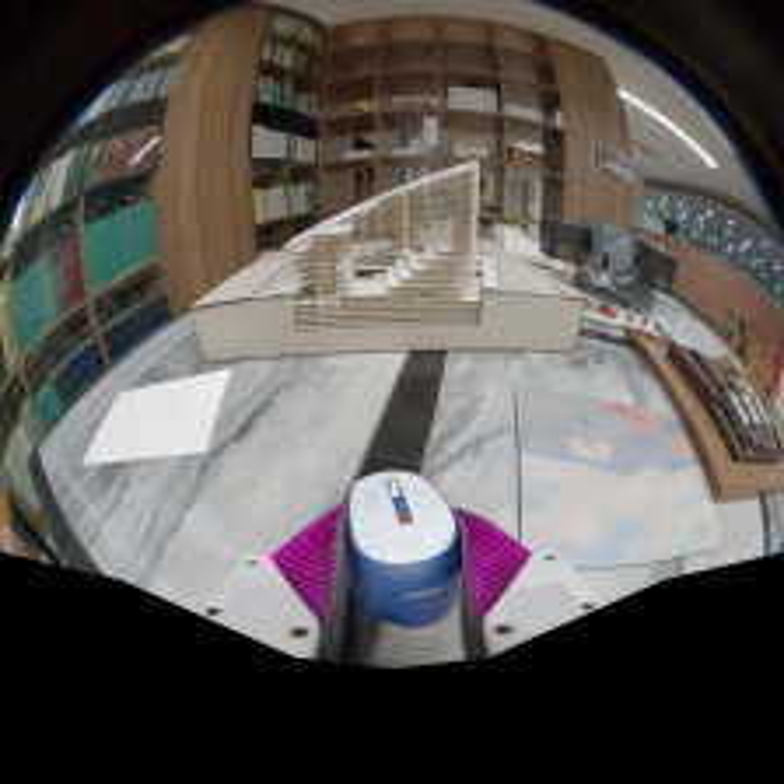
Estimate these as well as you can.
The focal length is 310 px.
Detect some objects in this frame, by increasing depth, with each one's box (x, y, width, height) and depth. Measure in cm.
1. white paper sheet: [84, 371, 147, 95], 27.9 cm
2. white architectural model: [284, 161, 199, 168], 40.6 cm
3. black computer monitor: [539, 217, 53, 49], 55.8 cm

